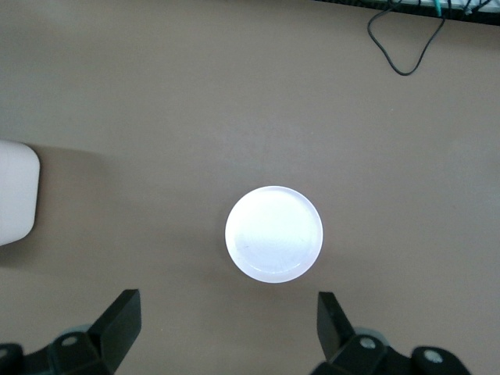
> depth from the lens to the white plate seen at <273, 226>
Approx. 58.3 centimeters
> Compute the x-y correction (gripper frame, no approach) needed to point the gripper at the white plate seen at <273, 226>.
Right: 5.7 centimeters / down: 6.2 centimeters
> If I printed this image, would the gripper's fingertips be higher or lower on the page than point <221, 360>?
Higher
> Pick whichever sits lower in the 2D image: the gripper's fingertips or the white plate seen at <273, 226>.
The gripper's fingertips
